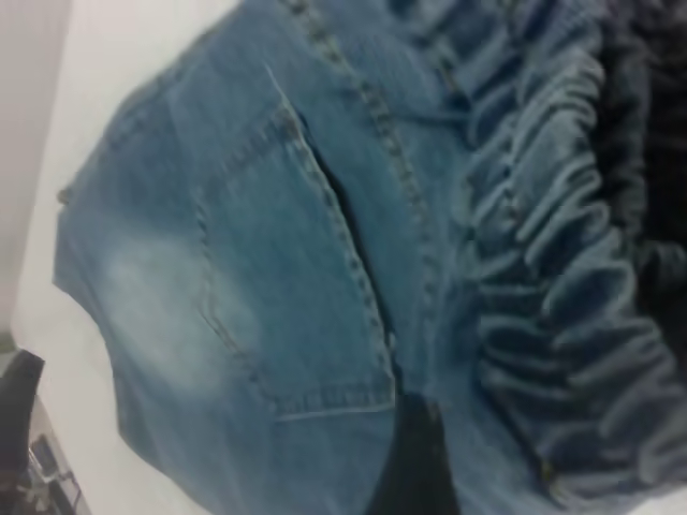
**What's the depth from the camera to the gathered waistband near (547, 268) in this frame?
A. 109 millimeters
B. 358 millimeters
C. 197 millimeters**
A.

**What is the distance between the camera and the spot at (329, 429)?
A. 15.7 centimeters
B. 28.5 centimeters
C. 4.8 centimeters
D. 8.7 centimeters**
B.

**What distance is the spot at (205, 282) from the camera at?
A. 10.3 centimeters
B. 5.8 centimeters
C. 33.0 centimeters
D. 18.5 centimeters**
C.

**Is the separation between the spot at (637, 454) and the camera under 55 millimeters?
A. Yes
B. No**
B.

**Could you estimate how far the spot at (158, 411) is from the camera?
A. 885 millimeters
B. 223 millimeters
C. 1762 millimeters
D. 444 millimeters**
D.

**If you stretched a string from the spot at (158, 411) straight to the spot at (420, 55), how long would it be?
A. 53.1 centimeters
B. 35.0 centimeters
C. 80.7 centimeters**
B.

